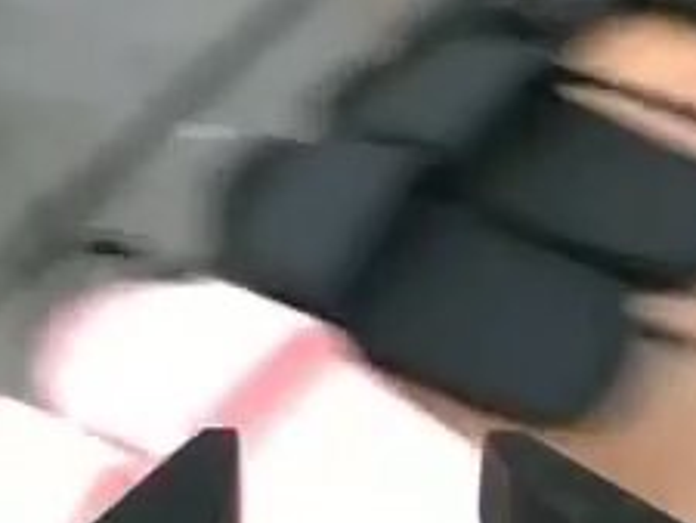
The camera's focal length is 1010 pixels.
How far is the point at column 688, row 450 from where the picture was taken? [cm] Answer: about 59 centimeters
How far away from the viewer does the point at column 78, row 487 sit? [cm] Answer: about 40 centimeters
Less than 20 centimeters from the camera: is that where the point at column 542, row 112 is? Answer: no
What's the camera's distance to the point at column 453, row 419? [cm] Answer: about 45 centimeters
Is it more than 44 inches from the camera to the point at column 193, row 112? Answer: yes
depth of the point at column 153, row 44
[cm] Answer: about 235 centimeters
